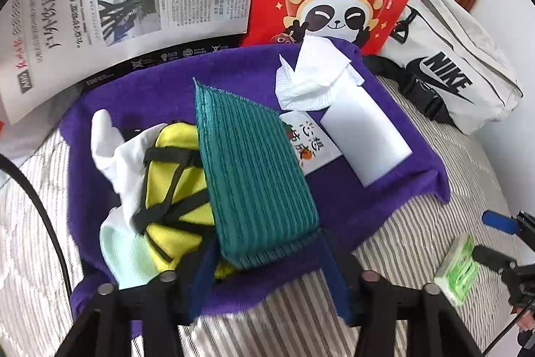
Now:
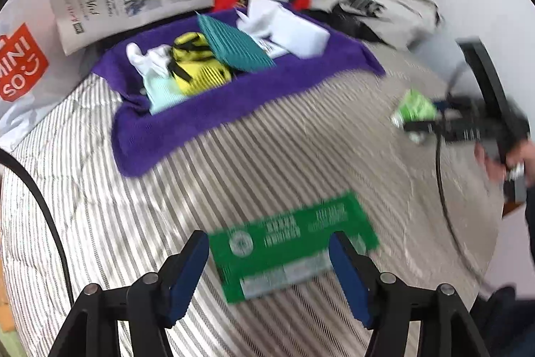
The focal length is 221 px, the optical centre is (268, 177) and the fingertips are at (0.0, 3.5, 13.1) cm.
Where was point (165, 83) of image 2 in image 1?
[133, 249]
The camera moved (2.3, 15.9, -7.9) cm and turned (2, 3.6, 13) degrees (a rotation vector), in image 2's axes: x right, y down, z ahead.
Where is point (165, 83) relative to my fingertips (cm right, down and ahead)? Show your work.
Same point in image 1: (133, 249)
Lens distortion: too large to triangulate
Depth ≈ 18.5 cm
Right of the camera ≈ -10.1 cm
Down from the camera ≈ -9.3 cm
From the fingertips = (right, down, depth) − fingertips = (-10.1, -9.3, 18.5) − (0.0, 3.5, 13.1) = (-10.1, -12.8, 5.4) cm
Would closing now pinch that exact spot? no
